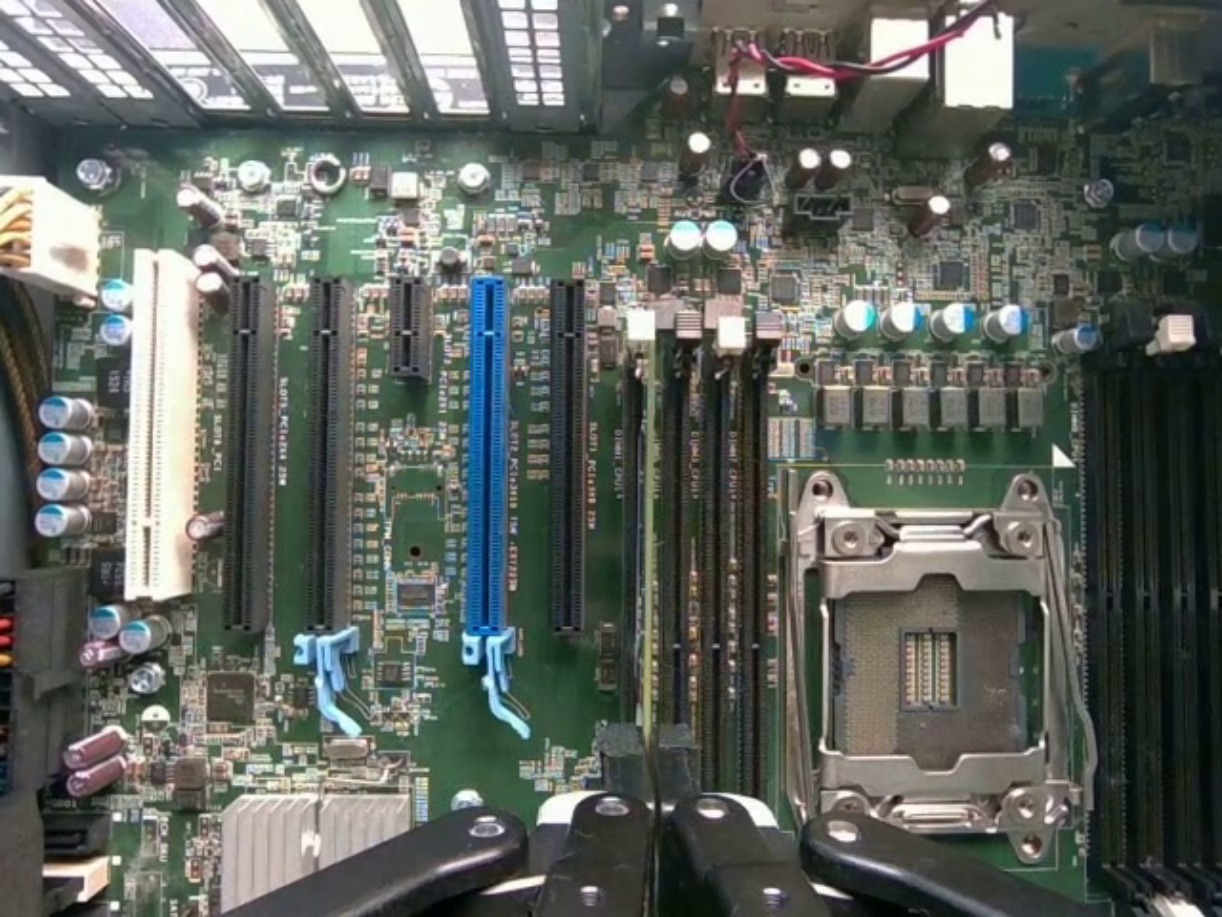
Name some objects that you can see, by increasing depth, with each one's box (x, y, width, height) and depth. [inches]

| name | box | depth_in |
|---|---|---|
| cylindrical capacitor | [67, 755, 61, 44] | 7.3 |
| cylindrical capacitor | [63, 724, 65, 46] | 7.4 |
| cylindrical capacitor | [185, 510, 40, 33] | 7.4 |
| cylindrical capacitor | [34, 504, 58, 35] | 7.4 |
| white expansion slot | [124, 250, 75, 352] | 7.4 |
| cylindrical capacitor | [36, 468, 56, 34] | 7.4 |
| cylindrical capacitor | [118, 615, 54, 40] | 7.5 |
| cylindrical capacitor | [38, 432, 56, 34] | 7.5 |
| cylindrical capacitor | [38, 395, 57, 37] | 7.5 |
| black expansion slot | [223, 277, 54, 355] | 7.6 |
| cylindrical capacitor | [176, 183, 49, 44] | 7.6 |
| cylindrical capacitor | [785, 147, 36, 44] | 7.7 |
| black expansion slot | [306, 279, 47, 351] | 7.7 |
| cylindrical capacitor | [703, 220, 36, 40] | 7.7 |
| cylindrical capacitor | [664, 220, 39, 40] | 7.7 |
| black expansion slot | [550, 281, 38, 353] | 7.7 |
| cylindrical capacitor | [907, 195, 44, 42] | 7.7 |
| cylindrical capacitor | [964, 141, 48, 46] | 7.8 |
| cylindrical capacitor | [832, 300, 44, 40] | 7.8 |
| cylindrical capacitor | [983, 304, 44, 40] | 7.9 |

